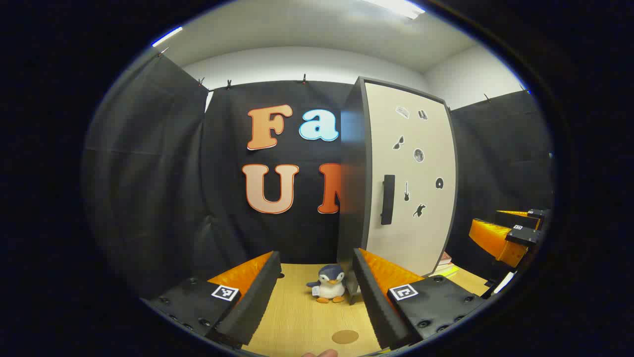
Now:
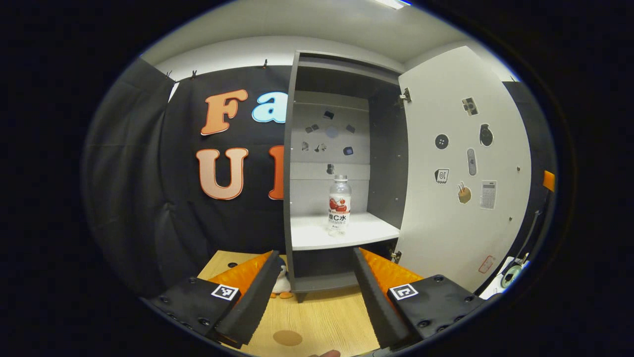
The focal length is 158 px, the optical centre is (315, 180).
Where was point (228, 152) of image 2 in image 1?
[277, 168]
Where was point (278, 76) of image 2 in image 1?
[320, 92]
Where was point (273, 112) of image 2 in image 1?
[319, 130]
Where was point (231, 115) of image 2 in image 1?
[278, 131]
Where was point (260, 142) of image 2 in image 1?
[309, 159]
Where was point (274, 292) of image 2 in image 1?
[327, 297]
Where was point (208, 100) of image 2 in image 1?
[251, 113]
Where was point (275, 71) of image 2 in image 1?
[316, 87]
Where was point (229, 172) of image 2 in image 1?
[279, 187]
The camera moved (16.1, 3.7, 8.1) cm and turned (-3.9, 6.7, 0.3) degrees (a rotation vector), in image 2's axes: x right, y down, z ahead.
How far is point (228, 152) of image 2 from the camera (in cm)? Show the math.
In image 1: (277, 168)
Lens distortion: too large to triangulate
Depth by eye ≈ 76.0 cm
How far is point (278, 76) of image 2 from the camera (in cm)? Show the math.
In image 1: (320, 92)
Lens distortion: too large to triangulate
Depth by eye ≈ 80.2 cm
